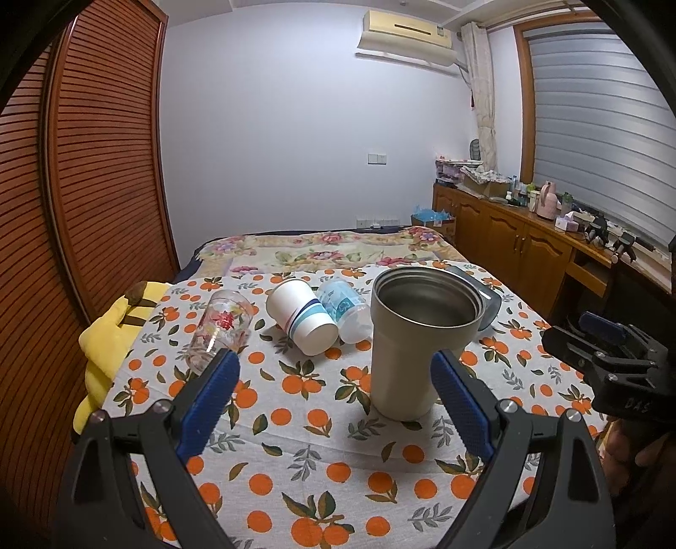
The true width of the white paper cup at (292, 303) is 0.055 m.
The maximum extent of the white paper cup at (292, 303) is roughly 0.101 m.
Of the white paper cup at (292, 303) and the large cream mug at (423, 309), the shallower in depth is the large cream mug.
